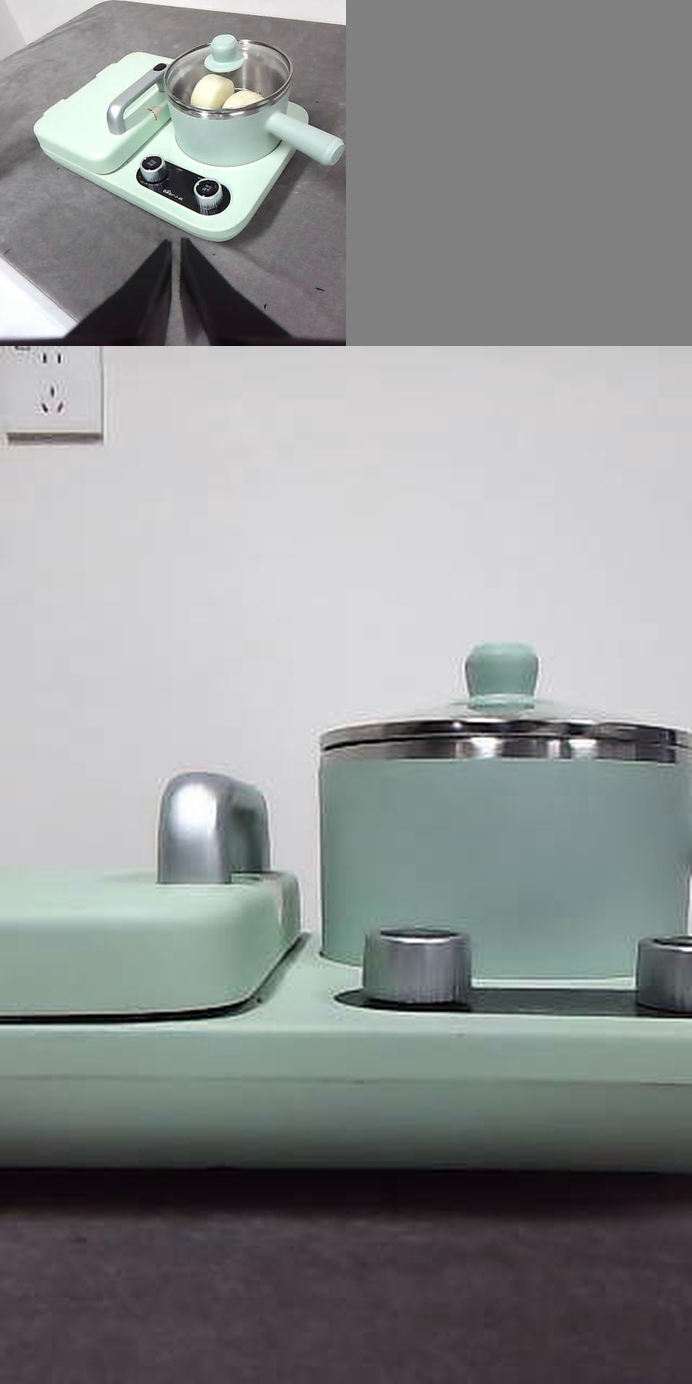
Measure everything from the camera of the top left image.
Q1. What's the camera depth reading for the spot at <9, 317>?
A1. 0.388 m.

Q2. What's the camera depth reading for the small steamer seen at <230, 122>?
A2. 0.365 m.

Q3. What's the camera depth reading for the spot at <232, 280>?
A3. 0.373 m.

